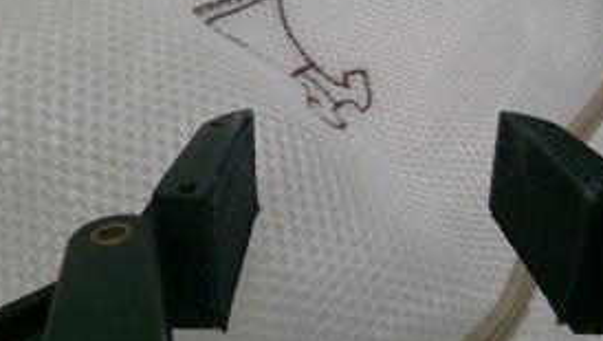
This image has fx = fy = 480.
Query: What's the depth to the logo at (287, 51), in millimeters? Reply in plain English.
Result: The logo at (287, 51) is at a depth of 197 millimeters.
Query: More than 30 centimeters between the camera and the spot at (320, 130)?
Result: No
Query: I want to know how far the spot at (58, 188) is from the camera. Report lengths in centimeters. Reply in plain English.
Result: From the lens, the spot at (58, 188) is about 14.4 centimeters away.
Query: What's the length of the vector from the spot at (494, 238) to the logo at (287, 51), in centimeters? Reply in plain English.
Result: The distance separating the spot at (494, 238) and the logo at (287, 51) is roughly 11.4 centimeters.
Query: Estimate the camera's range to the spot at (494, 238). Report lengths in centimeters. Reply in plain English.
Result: The distance between the lens and the spot at (494, 238) is 18.9 centimeters.
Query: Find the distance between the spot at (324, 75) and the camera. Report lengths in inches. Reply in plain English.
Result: The distance between the lens and the spot at (324, 75) is 7.8 inches.
